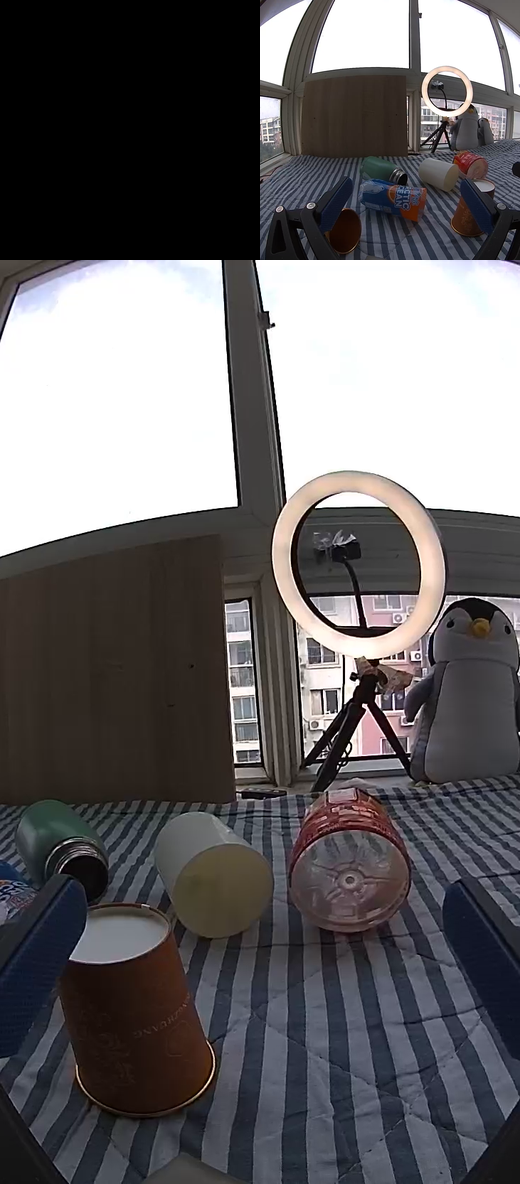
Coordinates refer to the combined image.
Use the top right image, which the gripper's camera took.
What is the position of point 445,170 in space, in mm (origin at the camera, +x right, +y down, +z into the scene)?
(132, 96, 284)

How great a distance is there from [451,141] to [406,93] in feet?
1.256

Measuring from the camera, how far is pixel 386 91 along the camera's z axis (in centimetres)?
62.9

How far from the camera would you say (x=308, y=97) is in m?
0.593

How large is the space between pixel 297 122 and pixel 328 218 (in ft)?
2.552

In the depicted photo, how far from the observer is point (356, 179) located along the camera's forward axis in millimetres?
380

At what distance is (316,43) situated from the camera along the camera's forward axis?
603 millimetres

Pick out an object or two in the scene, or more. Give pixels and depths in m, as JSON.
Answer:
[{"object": "wooden board", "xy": [355, 115], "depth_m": 0.612}, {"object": "green flask", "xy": [382, 170], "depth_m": 0.316}, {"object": "blue-orange can", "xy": [395, 199], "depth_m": 0.203}, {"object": "white cup", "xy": [438, 173], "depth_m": 0.295}]

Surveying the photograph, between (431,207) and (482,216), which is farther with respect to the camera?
(431,207)

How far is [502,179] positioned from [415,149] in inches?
19.34

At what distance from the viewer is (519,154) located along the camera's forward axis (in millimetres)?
427

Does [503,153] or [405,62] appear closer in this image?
[503,153]

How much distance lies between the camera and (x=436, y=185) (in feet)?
0.984

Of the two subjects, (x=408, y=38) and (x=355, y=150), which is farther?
(x=408, y=38)

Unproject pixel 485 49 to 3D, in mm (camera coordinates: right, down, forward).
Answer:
(794, -730, 751)

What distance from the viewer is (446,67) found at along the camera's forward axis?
0.524 meters

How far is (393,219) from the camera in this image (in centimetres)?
20.7

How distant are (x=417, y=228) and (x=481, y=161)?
0.251 m
